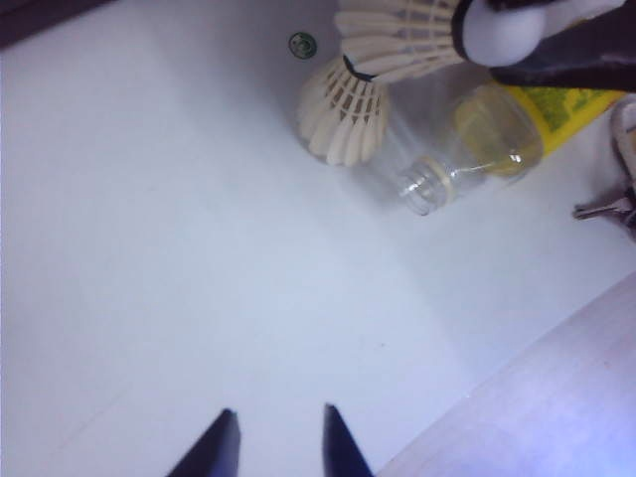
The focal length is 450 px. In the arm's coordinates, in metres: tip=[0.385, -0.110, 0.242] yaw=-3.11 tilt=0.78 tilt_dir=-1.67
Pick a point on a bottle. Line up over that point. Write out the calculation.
Bottle: pixel (500, 129)
Going straight down, the gripper lands at: (267, 384)
Gap right in the image ≈ 0.118 m
Gap up in the image ≈ 0.140 m
Image right, in the arm's axes = (cos(yaw), sin(yaw)) = (cos(-3.11), sin(-3.11)) = (-1.000, -0.032)
Image up, in the arm's axes = (-sin(yaw), cos(yaw)) = (0.032, -1.000)
Move = gap right × image right + gap up × image up = 0.118 × (-1.000, -0.032) + 0.140 × (0.032, -1.000) = (-0.114, -0.144) m
Goal = tip + move = (0.385, -0.110) + (-0.114, -0.144) = (0.271, -0.254) m
Distance to move = √((-0.114)² + (-0.144)²) = 0.184 m
Lined up before moving (within 0.02 m)? 0.184 ≥ 0.02, so no
